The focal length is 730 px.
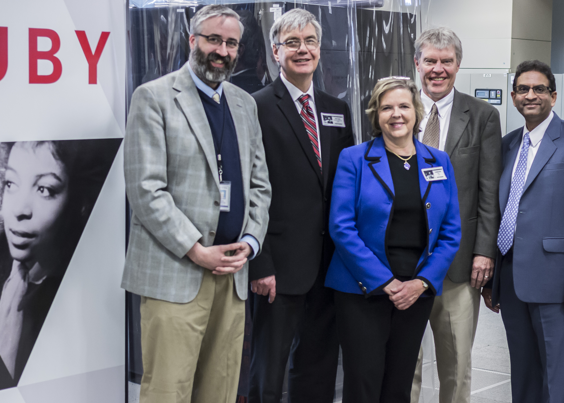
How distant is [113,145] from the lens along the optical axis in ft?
7.69

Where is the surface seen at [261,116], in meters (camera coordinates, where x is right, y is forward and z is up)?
(-0.07, 2.58, 0.30)

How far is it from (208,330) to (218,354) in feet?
0.28

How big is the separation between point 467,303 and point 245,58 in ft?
4.60

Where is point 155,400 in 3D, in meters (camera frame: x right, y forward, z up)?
(-0.39, 2.21, -0.61)

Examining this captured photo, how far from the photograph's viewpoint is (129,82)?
250cm

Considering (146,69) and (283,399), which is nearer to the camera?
(146,69)

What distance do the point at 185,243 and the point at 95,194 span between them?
0.40 metres

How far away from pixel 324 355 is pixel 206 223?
0.87 meters

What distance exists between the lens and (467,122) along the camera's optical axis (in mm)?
2860

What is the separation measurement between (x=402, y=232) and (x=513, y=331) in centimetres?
72

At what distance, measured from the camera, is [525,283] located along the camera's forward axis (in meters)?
2.71

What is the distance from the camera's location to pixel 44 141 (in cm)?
218

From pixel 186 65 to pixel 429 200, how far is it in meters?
0.93

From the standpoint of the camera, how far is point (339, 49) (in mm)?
3277

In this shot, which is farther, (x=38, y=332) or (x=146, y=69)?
(x=146, y=69)

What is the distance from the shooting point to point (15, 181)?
2131 millimetres

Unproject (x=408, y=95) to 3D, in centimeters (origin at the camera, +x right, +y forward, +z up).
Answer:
(44, 255, 37)

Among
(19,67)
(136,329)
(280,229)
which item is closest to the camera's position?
(19,67)

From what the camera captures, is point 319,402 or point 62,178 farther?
point 319,402

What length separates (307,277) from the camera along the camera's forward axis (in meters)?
2.57

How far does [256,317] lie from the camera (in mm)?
2615

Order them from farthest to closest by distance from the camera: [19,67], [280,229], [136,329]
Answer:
1. [136,329]
2. [280,229]
3. [19,67]
